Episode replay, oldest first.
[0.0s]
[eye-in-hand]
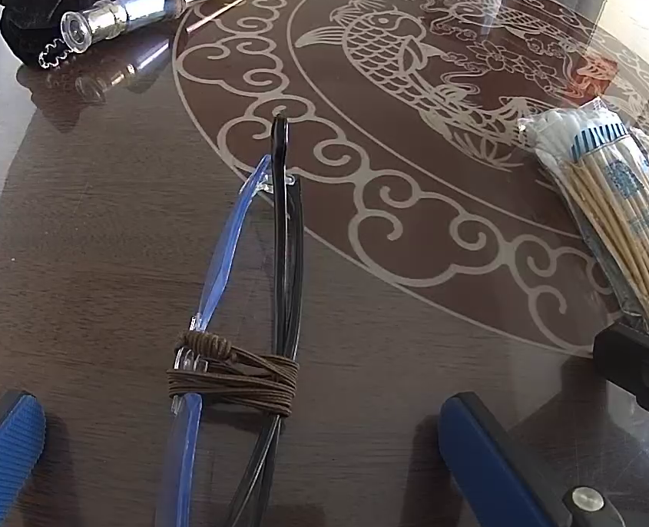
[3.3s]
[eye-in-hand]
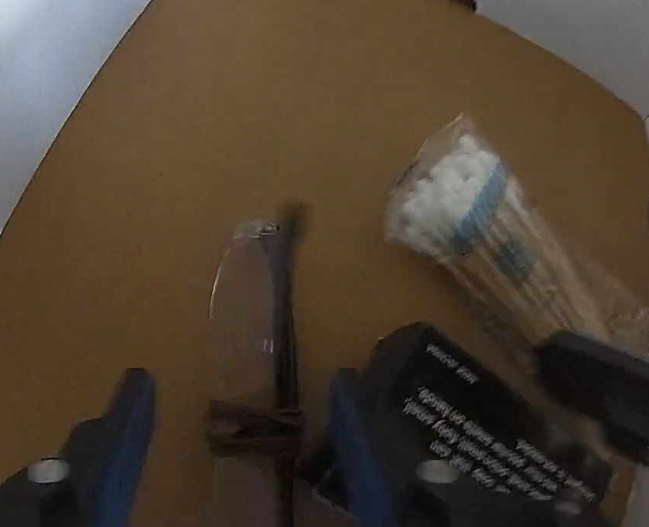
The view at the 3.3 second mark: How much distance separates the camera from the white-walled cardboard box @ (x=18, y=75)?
12.8 cm.

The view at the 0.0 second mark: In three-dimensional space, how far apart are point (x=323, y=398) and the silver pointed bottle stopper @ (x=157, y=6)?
21.6 cm.

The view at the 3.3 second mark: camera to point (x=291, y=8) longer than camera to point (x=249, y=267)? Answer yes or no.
Yes.

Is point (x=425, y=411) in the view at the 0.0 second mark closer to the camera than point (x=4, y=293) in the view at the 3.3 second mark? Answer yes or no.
Yes.

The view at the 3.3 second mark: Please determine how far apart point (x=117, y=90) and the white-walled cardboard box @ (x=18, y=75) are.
6.1 cm.

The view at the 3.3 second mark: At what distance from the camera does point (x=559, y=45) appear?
23.5 cm.

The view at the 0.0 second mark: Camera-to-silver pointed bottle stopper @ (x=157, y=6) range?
21.8 cm.

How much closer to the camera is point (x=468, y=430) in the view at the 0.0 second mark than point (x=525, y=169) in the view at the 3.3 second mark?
11.1 cm.

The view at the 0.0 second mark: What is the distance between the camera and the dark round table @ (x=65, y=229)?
15.1 cm.

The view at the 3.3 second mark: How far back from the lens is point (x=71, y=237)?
17.3 cm.

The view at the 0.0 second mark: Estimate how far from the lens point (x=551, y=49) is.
28.7 cm.

